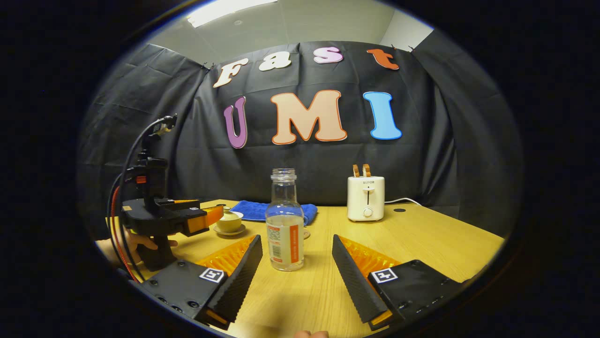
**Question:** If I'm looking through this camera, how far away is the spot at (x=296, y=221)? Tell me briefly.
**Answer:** The depth of the spot at (x=296, y=221) is 20.7 centimeters.

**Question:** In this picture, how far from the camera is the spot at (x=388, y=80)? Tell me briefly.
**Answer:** In camera coordinates, the spot at (x=388, y=80) has a depth of 57.2 centimeters.

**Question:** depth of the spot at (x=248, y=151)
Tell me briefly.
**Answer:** From the lens, the spot at (x=248, y=151) is about 75.9 centimeters away.

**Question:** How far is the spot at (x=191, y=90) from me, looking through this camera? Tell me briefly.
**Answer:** Relative to the camera, the spot at (x=191, y=90) sits at a depth of 80.2 centimeters.

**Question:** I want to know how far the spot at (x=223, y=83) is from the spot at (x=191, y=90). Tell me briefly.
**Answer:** The real-world distance between the spot at (x=223, y=83) and the spot at (x=191, y=90) is approximately 33.0 centimeters.

